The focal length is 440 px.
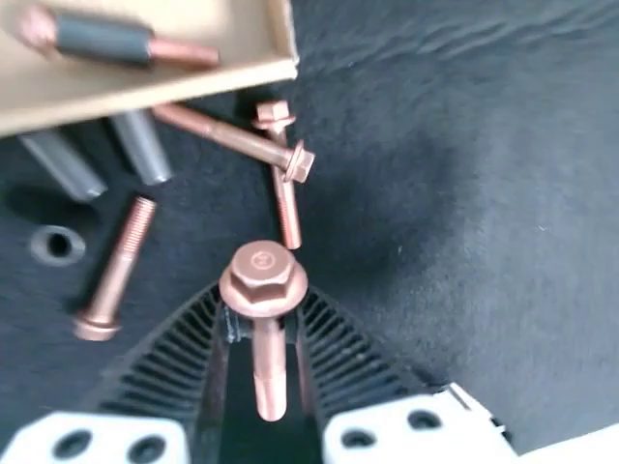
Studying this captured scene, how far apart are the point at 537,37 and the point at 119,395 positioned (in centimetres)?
22.5

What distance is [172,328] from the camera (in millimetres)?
102

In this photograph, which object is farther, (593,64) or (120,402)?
(593,64)

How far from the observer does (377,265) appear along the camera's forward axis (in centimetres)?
23.8

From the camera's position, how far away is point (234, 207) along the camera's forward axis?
218 millimetres

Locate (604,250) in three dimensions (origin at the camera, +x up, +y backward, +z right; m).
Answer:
(-0.014, -0.247, 0.171)

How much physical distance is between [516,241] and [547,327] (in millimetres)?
62

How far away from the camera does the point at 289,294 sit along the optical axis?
110 mm

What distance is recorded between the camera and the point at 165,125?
20.2 centimetres

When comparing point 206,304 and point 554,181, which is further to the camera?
point 554,181

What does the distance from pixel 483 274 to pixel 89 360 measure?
8.61 inches

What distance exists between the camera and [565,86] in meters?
0.21

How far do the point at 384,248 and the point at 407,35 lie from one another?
104 mm

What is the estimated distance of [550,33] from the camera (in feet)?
0.68

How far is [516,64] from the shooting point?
0.679 ft

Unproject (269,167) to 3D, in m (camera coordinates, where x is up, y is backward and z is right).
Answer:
(0.028, -0.214, -0.014)

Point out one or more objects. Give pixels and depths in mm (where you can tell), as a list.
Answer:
- cardboard box (145, 81)
- upright sleeve (56, 243): 197 mm
- copper bolt (263, 282): 107 mm

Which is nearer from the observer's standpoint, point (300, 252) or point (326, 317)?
point (326, 317)
